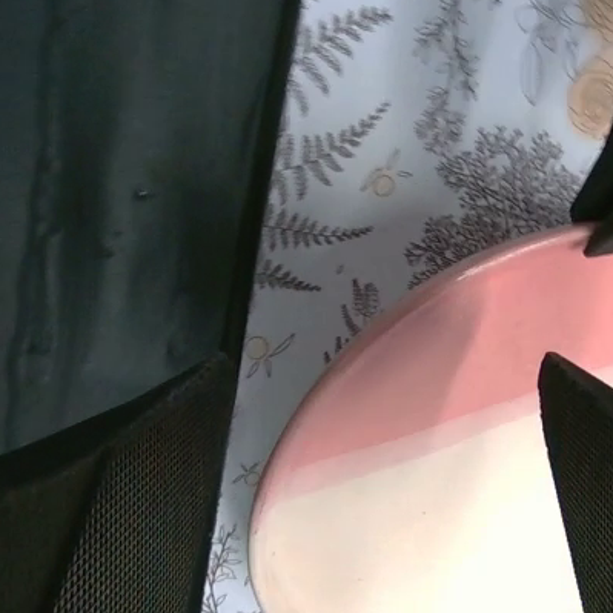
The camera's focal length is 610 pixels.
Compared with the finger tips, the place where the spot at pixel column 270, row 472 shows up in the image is lower.
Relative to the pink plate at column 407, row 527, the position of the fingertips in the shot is higher.
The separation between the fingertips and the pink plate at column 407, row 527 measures 8.2 cm.
